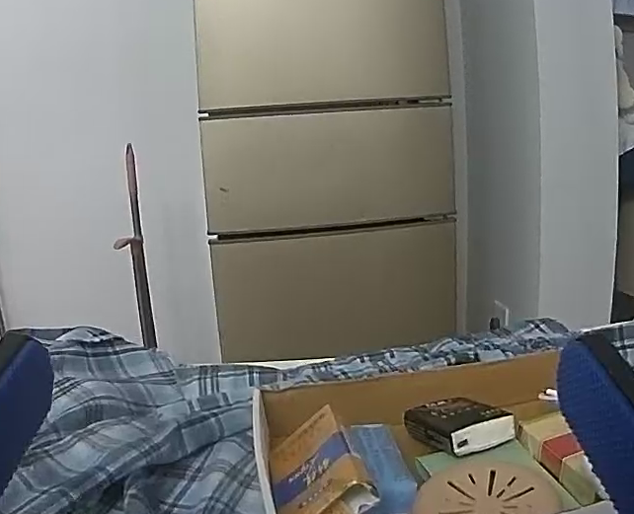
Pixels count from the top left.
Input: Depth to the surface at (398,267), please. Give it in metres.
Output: 1.28
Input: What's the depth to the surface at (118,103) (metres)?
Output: 1.59
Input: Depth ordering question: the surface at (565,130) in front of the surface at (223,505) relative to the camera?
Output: no
